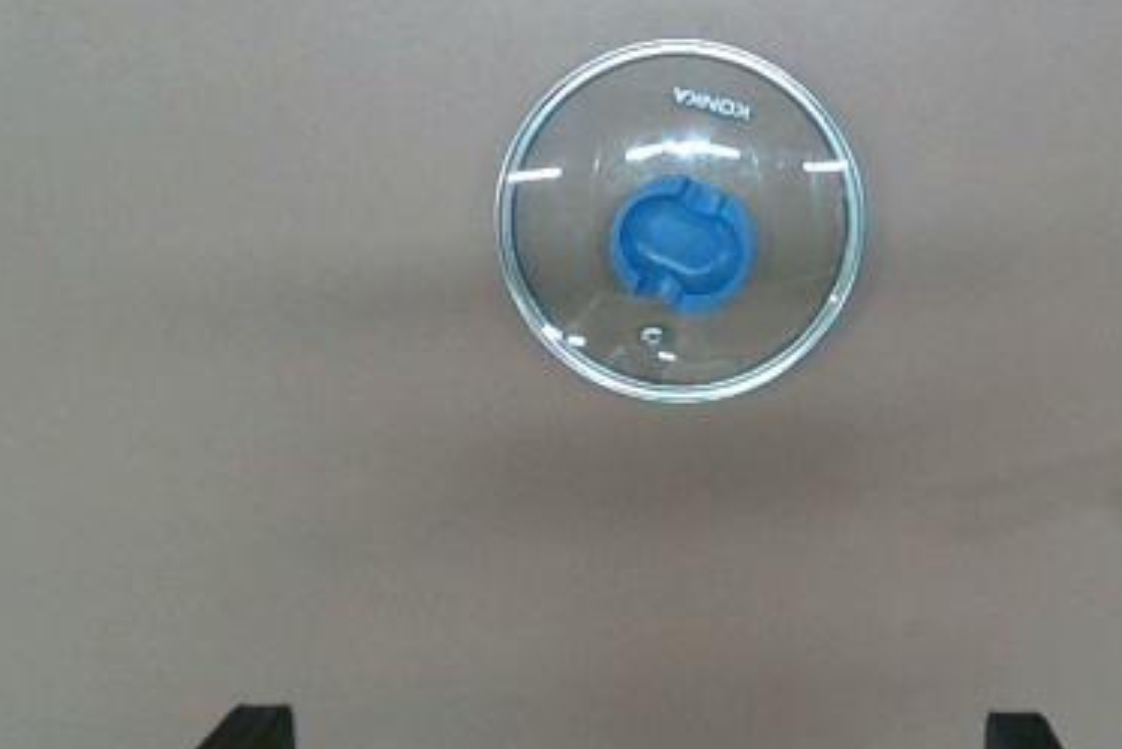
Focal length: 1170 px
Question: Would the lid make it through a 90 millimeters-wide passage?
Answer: nope

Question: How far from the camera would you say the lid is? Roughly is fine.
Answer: around 502 millimeters

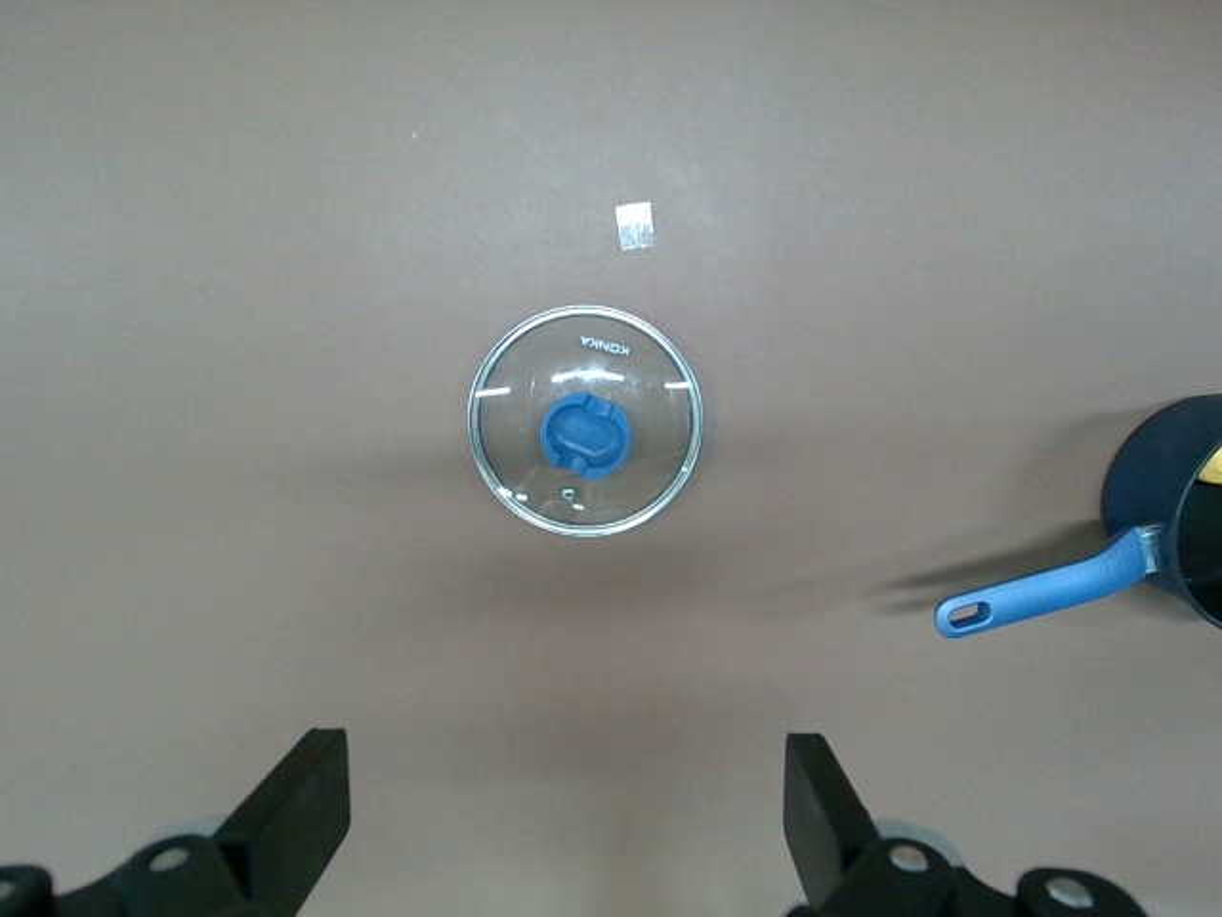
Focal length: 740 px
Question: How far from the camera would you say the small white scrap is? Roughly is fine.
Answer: around 523 millimeters

